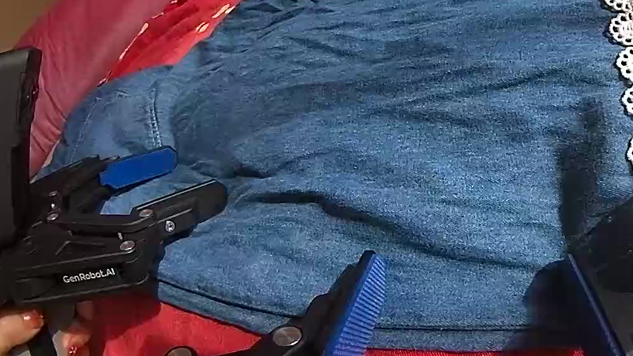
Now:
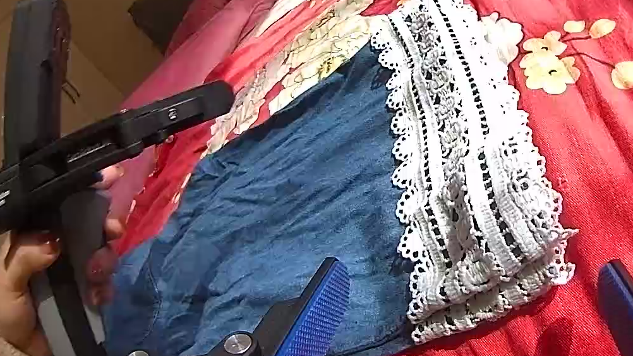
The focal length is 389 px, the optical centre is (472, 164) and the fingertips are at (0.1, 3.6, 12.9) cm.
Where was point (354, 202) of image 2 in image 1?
[551, 113]
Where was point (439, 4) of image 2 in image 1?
out of view
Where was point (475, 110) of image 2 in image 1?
out of view
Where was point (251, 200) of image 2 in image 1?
[337, 50]
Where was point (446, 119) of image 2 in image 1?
out of view
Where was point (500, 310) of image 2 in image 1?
out of view
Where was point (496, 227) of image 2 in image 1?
out of view
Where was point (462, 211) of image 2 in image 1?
out of view
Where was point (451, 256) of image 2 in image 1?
out of view
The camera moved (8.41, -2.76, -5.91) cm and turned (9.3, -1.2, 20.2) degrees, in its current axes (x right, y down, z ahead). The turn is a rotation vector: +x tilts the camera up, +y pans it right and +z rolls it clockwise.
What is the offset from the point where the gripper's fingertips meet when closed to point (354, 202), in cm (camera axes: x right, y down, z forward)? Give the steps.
Same point in image 1: (551, 113)
Lens distortion: small
Without the rotation = (551, 113) rotated by (-9.3, 1.2, -20.2) degrees = (547, 150)
Shift in x = 547 - 354 = 193 px
Pixels from centre = 547 - 472 = 75 px
Depth = (focal length · move right - pixels from centre · move ahead) / shift = (389 · 8.41 - 75 · (-5.91)) / 193 = (3271.49 - (-443.25)) / 193 = 3714.74 / 193 = 19.2 cm
Right of the camera ≈ -6.0 cm
Down from the camera ≈ 2.0 cm
Offset = (right, down, depth) - fingertips = (-6.0, 2.0, 19.2) - (0.1, 3.6, 12.9) = (-6.1, -1.6, 6.3) cm
Would the fingertips close on that exact spot? no
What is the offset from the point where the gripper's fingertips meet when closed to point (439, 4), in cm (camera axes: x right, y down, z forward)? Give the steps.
Same point in image 1: out of view, so can't triangulate
Depth by eye ≈ 22.7 cm
Right of the camera ≈ -2.1 cm
Down from the camera ≈ -9.9 cm
Offset = (right, down, depth) - fingertips = (-2.1, -9.9, 22.7) - (0.1, 3.6, 12.9) = (-2.2, -13.5, 9.8) cm
Would the fingertips close on that exact spot? no
